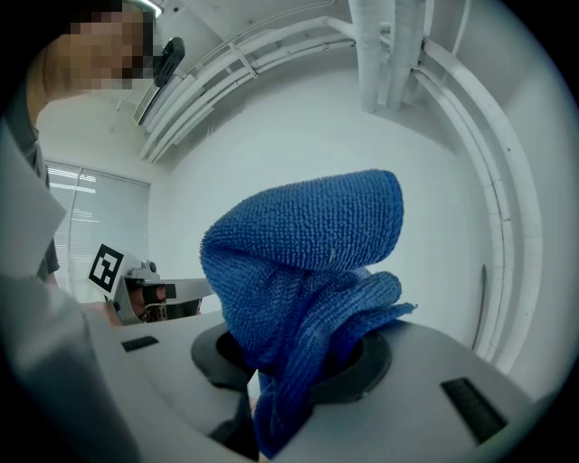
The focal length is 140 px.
[INFO] viewer distance to the spot at (172, 183) (meters): 1.64
[INFO] distance camera to the spot at (181, 200) (meters): 1.45
[INFO] distance camera to the spot at (197, 167) (meters): 1.36
[INFO] the spot at (163, 230) camera distance (meters): 1.61
[INFO] the spot at (223, 168) distance from the spot at (246, 137) (meters): 0.36
[INFO] depth reading for the spot at (246, 137) (meters): 1.10
[INFO] camera-to-spot at (223, 168) distance (meters): 1.17
[INFO] camera range to the spot at (233, 201) (meters): 1.08
